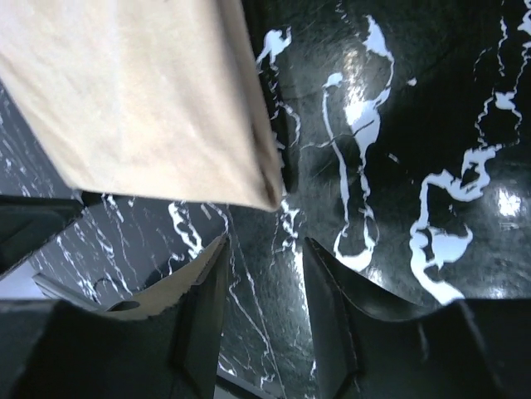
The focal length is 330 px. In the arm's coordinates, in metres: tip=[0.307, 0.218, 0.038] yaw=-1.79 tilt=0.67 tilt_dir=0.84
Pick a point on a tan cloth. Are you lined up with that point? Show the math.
Tan cloth: at (137, 93)
Where the gripper would land if lowered straight down: (298, 213)
Offset right in the image ≈ -0.087 m
Offset up in the image ≈ 0.055 m
Image right, in the arm's axes = (cos(yaw), sin(yaw)) = (cos(-1.79), sin(-1.79)) = (-0.217, -0.976)
Image up, in the arm's axes = (-sin(yaw), cos(yaw)) = (0.976, -0.217)
Move = offset right × image right + offset up × image up = -0.087 × (-0.217, -0.976) + 0.055 × (0.976, -0.217) = (0.073, 0.073) m
Target = tip + move = (0.307, 0.218) + (0.073, 0.073) = (0.380, 0.291) m
Length of the move = √(0.073² + 0.073²) = 0.103 m
Lined up (within 0.02 m)? 0.103 ≥ 0.02, so no
